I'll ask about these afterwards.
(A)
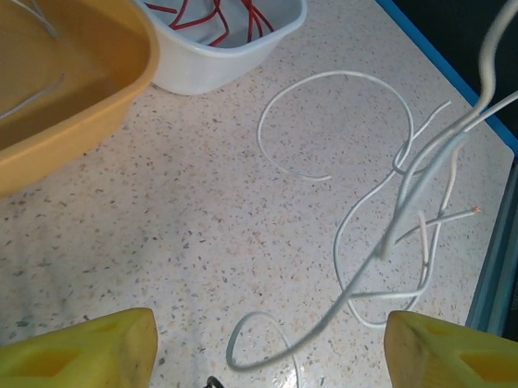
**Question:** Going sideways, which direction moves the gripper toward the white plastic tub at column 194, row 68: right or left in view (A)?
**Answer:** left

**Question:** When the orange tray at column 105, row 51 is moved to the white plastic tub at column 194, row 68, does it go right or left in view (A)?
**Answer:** right

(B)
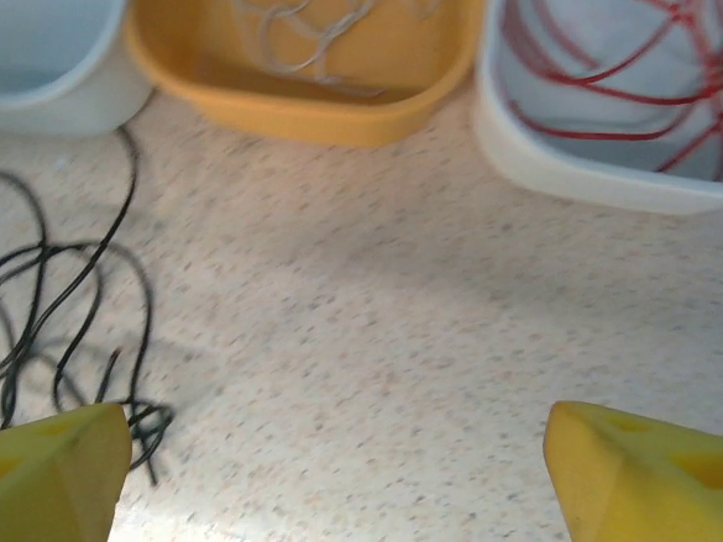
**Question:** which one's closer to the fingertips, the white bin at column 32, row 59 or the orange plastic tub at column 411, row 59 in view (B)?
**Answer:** orange plastic tub

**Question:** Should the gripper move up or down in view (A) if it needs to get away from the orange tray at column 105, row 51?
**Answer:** down

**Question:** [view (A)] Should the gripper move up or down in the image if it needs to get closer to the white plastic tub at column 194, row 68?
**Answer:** up

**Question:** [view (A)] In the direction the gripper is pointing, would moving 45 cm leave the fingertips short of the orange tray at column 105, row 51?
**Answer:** nope

